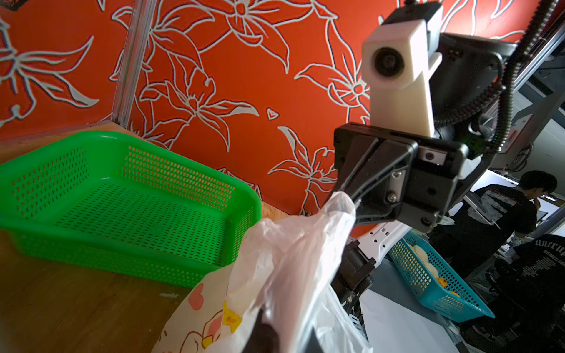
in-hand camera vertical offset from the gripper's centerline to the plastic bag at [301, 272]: 2.3 centimetres up
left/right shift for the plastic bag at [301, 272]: 0.6 centimetres to the right
